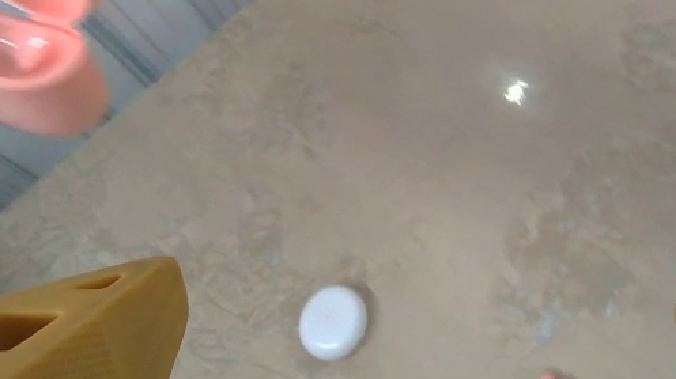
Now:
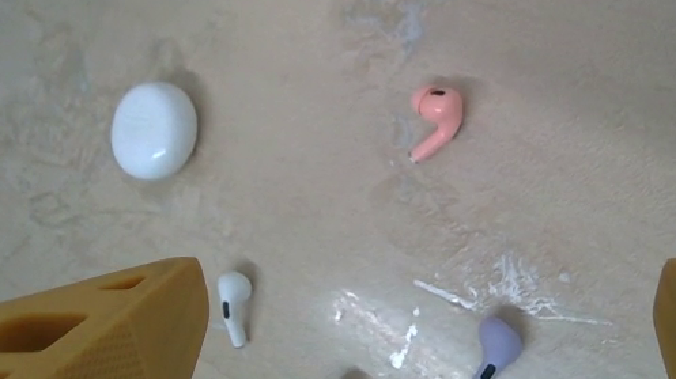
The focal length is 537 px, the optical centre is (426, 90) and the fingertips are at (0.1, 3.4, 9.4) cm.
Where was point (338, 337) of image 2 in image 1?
out of view
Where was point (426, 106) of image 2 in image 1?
out of view
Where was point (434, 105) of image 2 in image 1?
out of view
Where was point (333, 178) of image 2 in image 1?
out of view
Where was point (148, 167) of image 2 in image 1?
[322, 349]
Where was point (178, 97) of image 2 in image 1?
[361, 306]
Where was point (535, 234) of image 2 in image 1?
out of view
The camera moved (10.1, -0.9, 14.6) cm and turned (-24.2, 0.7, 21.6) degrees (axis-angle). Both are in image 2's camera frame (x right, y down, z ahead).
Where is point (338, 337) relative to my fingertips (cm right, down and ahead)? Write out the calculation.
Match in image 1: out of view, so can't triangulate
Depth by eye ≈ 22.2 cm
Right of the camera = (x - centre x) · depth / focal length = (338 - 426) · 22.2 / 537 = -3.6 cm
Down from the camera = (y - centre y) · depth / focal length = (337 - 90) · 22.2 / 537 = 10.2 cm
Offset = (right, down, depth) - fingertips = (-3.6, 10.2, 22.2) - (0.1, 3.4, 9.4) = (-3.7, 6.8, 12.8) cm
Between the fingers? no
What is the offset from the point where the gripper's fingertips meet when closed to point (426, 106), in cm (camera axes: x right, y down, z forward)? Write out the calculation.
Match in image 1: out of view, so can't triangulate
Depth by eye ≈ 20.4 cm
Right of the camera = (x - centre x) · depth / focal length = (426 - 426) · 20.4 / 537 = 0.0 cm
Down from the camera = (y - centre y) · depth / focal length = (106 - 90) · 20.4 / 537 = 0.6 cm
Offset = (right, down, depth) - fingertips = (0.0, 0.6, 20.4) - (0.1, 3.4, 9.4) = (-0.1, -2.8, 11.0) cm
Between the fingers? no
